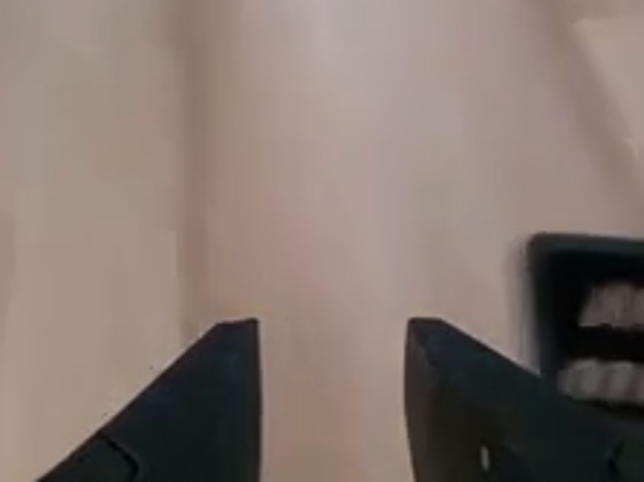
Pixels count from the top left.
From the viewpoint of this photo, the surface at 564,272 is 200 mm away.
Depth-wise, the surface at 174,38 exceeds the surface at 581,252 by 122 mm.
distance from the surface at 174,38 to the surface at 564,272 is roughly 175 mm
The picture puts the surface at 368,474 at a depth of 222 mm.
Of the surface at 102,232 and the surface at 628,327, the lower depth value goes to the surface at 628,327.
